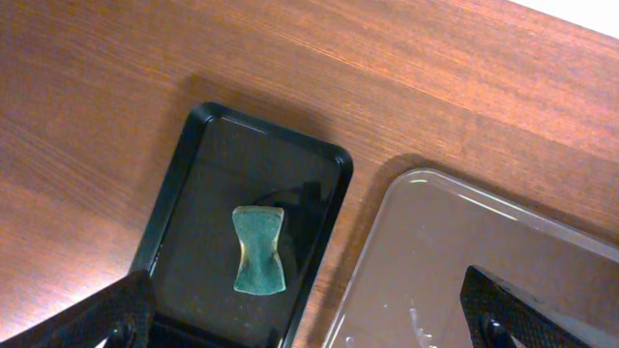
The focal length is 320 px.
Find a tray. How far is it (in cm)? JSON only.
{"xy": [246, 163], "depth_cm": 37.3}
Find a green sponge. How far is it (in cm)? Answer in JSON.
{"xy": [256, 220], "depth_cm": 33.7}
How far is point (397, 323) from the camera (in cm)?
36.3
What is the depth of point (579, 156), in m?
0.376
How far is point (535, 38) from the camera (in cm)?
38.6
